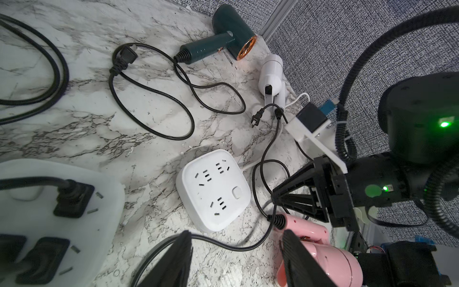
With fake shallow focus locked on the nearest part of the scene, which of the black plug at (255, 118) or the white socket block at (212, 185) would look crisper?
the white socket block

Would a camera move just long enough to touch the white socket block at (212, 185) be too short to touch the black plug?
yes

